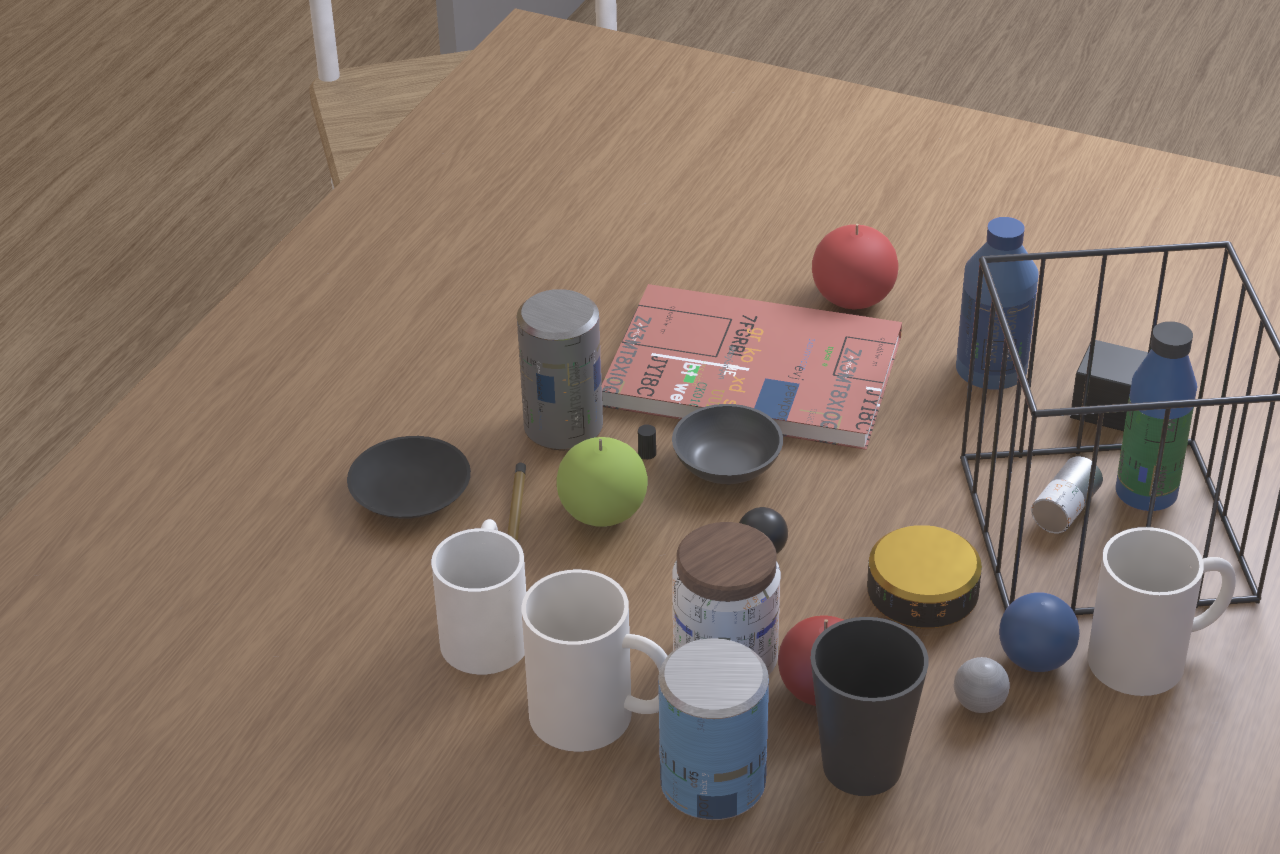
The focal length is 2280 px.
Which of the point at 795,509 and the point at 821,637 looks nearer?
the point at 821,637

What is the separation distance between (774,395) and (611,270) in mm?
248

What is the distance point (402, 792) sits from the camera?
159.4 centimetres

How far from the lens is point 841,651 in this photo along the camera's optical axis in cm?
157.5

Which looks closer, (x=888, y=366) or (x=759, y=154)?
(x=888, y=366)

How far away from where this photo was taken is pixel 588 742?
5.300 feet

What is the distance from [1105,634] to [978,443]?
21.2cm

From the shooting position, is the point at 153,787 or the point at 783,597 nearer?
the point at 153,787

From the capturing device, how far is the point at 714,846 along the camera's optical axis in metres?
1.552

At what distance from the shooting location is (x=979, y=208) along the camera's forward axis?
2.136 metres

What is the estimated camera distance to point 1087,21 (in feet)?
13.157

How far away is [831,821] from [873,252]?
59.1 centimetres

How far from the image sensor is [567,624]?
5.375ft

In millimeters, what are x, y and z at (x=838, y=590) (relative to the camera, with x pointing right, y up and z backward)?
(152, -125, -1743)

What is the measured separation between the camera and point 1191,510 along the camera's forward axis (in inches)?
71.11

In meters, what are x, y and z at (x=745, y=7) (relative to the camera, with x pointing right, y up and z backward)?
(0.189, 0.750, -4.069)

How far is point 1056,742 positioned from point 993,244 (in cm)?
44.2
